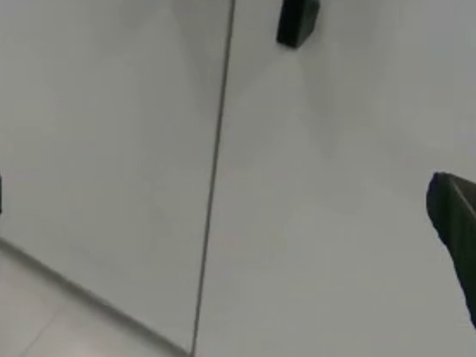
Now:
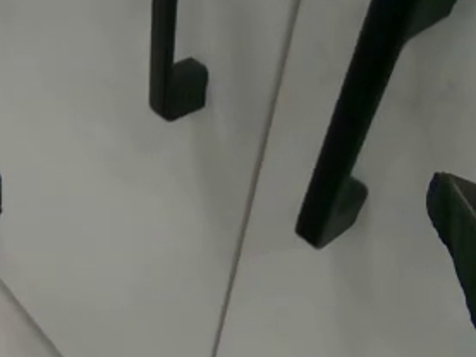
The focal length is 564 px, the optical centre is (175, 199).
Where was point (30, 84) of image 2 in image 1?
[1, 7]
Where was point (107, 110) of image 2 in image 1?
[87, 7]
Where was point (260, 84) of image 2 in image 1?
out of view
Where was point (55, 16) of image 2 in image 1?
out of view
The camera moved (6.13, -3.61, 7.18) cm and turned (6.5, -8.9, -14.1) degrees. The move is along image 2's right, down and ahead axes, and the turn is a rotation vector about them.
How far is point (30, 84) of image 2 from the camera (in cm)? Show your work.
In image 1: (1, 7)
Lens distortion: small
Corrected for the turn = (1, 7) rotated by (-6.5, 8.9, 14.1) degrees = (137, 56)
Disparity in x = 137 − 30 = 107 px
Pixels from centre = 137 − 175 = -38 px
Depth = (focal length × move right − pixels from centre × move ahead) ÷ disparity = (564 × 6.13 − (-38) × 7.18) ÷ 107 = (3457.32 − (-272.84)) ÷ 107 = 3730.16 ÷ 107 = 34.9 cm
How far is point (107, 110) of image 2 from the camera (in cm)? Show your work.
In image 1: (87, 7)
Lens distortion: small
Corrected for the turn = (87, 7) rotated by (-6.5, 8.9, 14.1) degrees = (216, 72)
Disparity in x = 216 − 107 = 109 px
Pixels from centre = 216 − 175 = 41 px
Depth = (focal length × move right − pixels from centre × move ahead) ÷ disparity = (564 × 6.13 − 41 × 7.18) ÷ 109 = (3457.32 − 294.38) ÷ 109 = 3162.94 ÷ 109 = 29.0 cm
